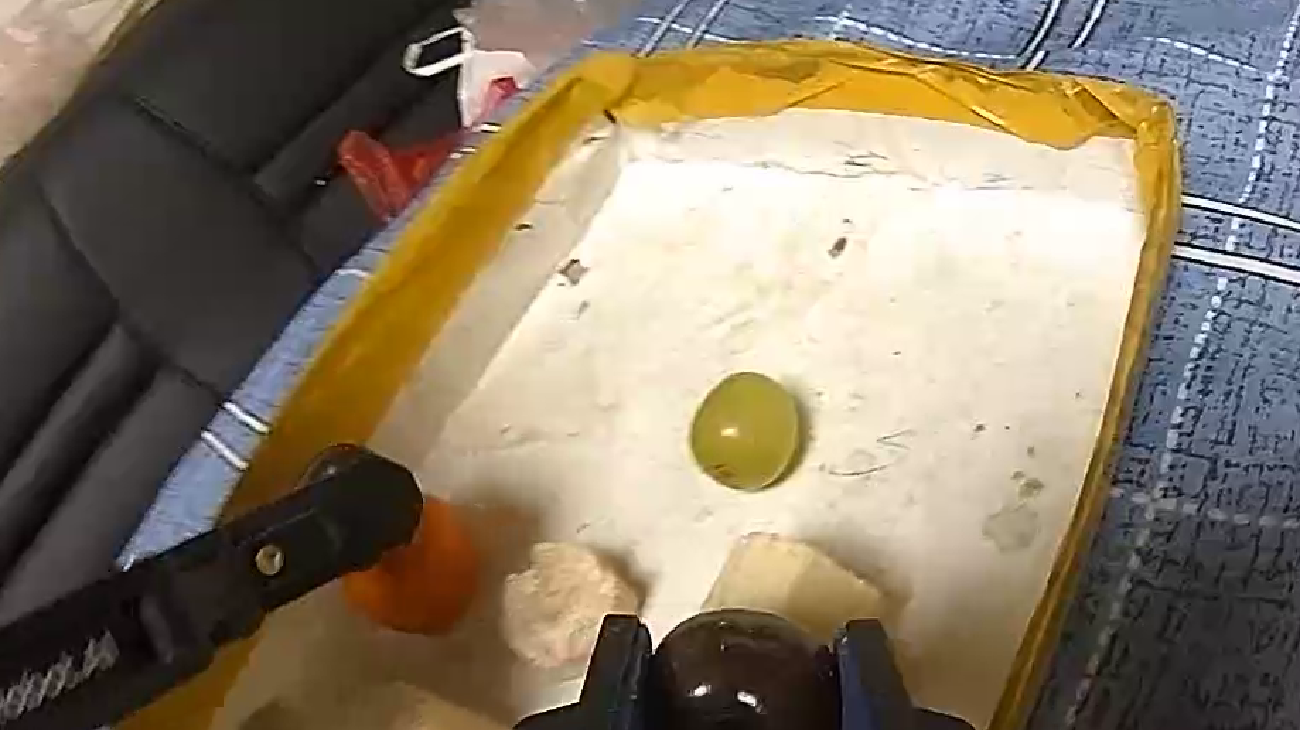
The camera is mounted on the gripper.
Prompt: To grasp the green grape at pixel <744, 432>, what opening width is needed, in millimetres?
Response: 25 millimetres

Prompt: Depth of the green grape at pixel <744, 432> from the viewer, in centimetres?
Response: 19.0 centimetres

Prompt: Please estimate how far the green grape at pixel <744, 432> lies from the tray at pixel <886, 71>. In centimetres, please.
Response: 10.6 centimetres

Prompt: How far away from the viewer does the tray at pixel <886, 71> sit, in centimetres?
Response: 21.6 centimetres

